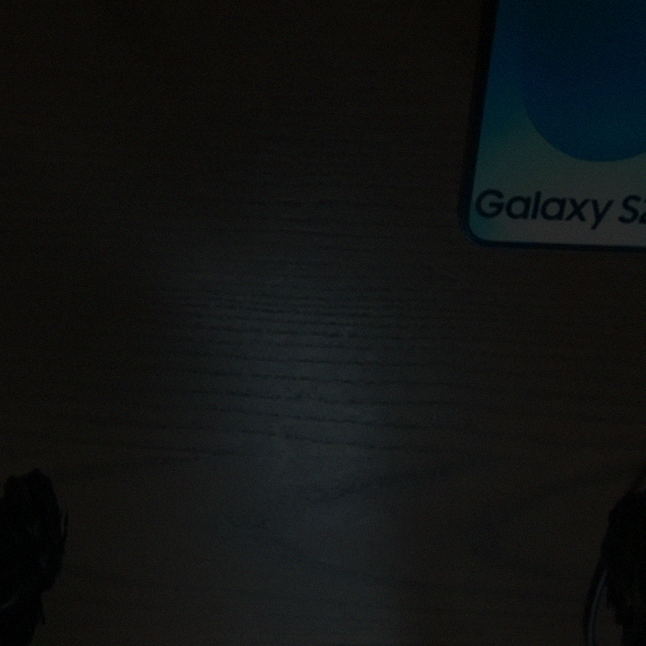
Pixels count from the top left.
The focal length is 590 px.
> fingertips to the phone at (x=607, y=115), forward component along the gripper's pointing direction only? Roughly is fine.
Something like 101 millimetres.
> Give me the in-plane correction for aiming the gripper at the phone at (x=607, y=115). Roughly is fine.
Slide 78 millimetres right and 53 millimetres up.
